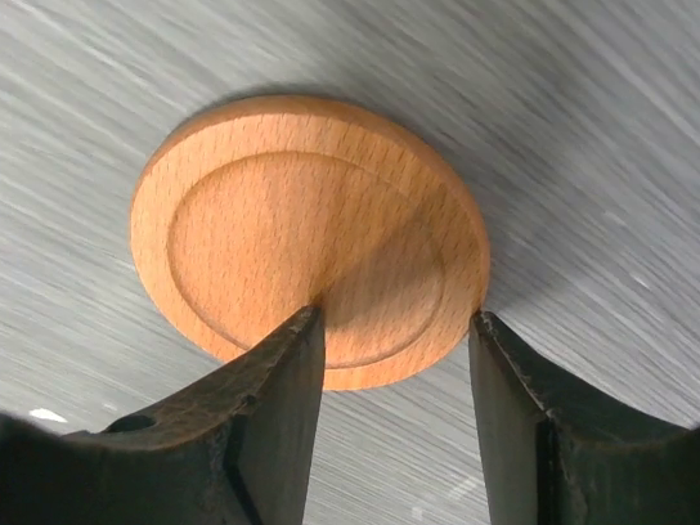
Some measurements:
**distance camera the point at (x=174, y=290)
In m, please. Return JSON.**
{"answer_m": 0.149}

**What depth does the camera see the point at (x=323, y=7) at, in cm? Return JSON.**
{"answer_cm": 10.8}

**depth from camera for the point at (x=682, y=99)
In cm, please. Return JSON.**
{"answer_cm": 10.7}

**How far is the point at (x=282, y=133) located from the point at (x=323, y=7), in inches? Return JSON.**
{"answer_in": 1.0}

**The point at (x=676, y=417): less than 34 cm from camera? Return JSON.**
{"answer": true}

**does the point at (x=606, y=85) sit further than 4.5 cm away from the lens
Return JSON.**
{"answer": true}

